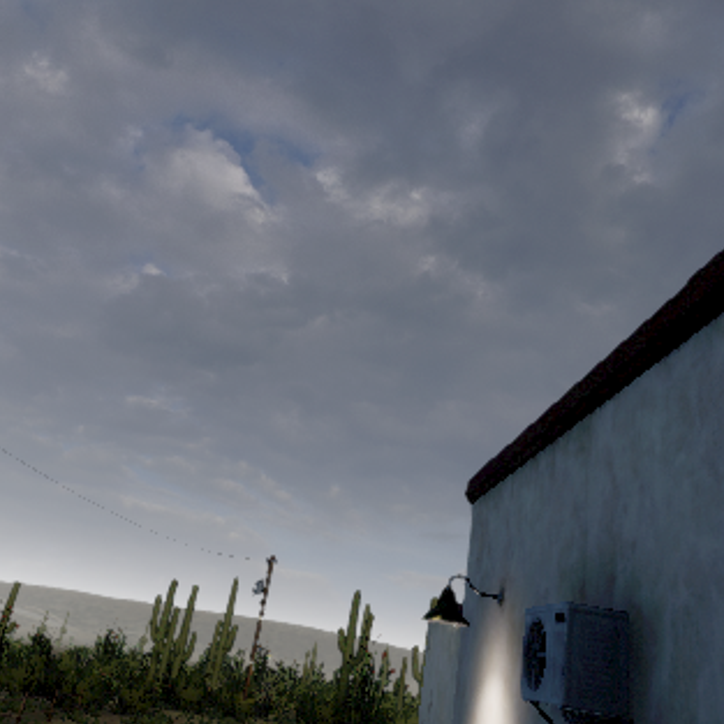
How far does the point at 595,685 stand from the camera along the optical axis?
13.5 ft

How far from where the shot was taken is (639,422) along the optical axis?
467cm

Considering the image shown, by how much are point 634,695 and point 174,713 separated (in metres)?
37.1

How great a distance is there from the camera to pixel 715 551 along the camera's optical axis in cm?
357

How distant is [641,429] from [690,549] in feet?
3.23

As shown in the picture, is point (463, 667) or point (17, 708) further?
point (17, 708)

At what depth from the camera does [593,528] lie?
5.15 metres

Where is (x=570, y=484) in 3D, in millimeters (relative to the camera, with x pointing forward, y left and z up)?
(5760, -1626, -943)

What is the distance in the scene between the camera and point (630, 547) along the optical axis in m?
4.51

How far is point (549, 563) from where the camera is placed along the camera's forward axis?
234 inches

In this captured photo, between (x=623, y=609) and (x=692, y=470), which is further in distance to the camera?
(x=623, y=609)

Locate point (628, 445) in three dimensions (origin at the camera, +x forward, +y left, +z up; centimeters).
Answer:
(479, -174, -53)

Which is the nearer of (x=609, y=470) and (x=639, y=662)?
(x=639, y=662)

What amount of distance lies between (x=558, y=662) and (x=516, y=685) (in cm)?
223

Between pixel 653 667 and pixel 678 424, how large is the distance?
1.30m

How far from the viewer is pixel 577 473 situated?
18.5 ft

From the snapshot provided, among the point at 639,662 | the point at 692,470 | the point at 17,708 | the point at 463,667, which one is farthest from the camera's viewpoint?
the point at 17,708

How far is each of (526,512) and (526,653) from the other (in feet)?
6.92

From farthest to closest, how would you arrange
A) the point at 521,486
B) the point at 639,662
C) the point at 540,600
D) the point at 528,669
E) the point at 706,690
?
the point at 521,486
the point at 540,600
the point at 528,669
the point at 639,662
the point at 706,690

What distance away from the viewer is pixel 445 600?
7.01 metres

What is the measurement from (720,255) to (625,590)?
207 centimetres

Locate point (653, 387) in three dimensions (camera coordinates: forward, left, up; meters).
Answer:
(4.55, -1.82, -0.15)

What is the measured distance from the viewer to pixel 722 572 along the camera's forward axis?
11.4ft
